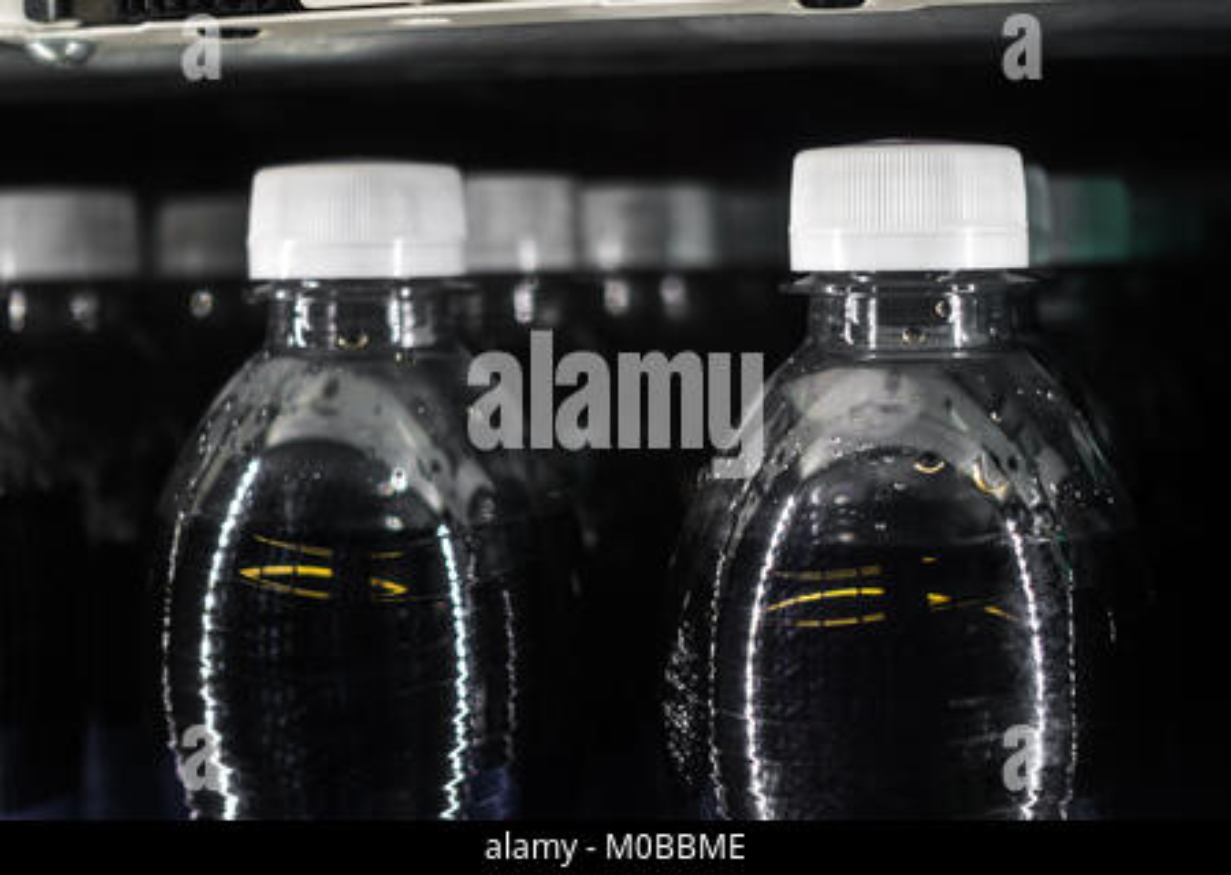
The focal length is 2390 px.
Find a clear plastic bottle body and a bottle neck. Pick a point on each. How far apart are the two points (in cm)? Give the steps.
Clear plastic bottle body: pixel (912, 581), depth ≈ 30.7 cm
Bottle neck: pixel (912, 313), depth ≈ 32.1 cm
Gap in the image plane ≈ 3.5 cm
Depth gap = 32.1 - 30.7 = 1.4 cm
Total distance = sqrt(gap in the image plane^2 + depth gap^2) = sqrt(3.5^2 + 1.4^2) = 3.8 cm
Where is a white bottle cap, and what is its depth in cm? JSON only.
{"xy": [909, 209], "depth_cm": 29.9}
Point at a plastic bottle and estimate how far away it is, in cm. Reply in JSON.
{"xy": [351, 531], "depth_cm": 32.6}
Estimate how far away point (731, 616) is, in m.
0.316
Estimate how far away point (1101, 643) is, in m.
0.313
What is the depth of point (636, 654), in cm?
36.9
